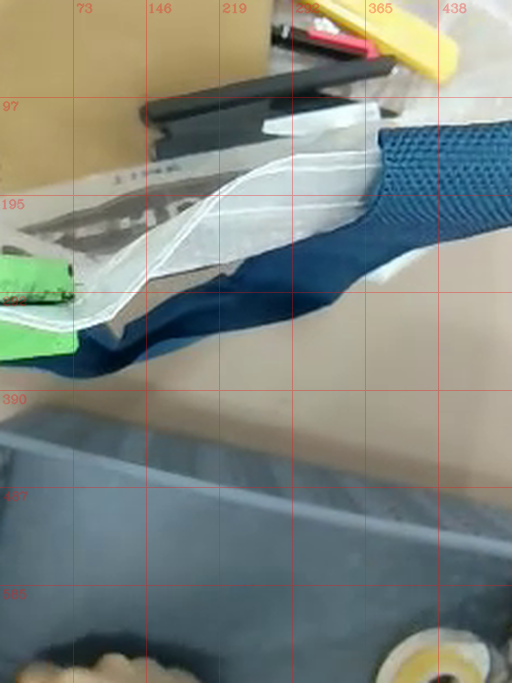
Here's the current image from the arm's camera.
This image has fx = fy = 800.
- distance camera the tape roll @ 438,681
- Around 41.6 cm
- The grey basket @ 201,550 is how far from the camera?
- Around 41.8 cm
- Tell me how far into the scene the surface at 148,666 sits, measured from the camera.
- Around 39.6 cm
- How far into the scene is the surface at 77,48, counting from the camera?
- Around 31.4 cm
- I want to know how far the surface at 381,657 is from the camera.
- Around 43.0 cm
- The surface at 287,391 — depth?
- Around 41.6 cm
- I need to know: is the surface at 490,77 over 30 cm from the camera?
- Yes
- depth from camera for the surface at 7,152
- Around 35.0 cm
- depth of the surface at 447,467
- Around 43.1 cm
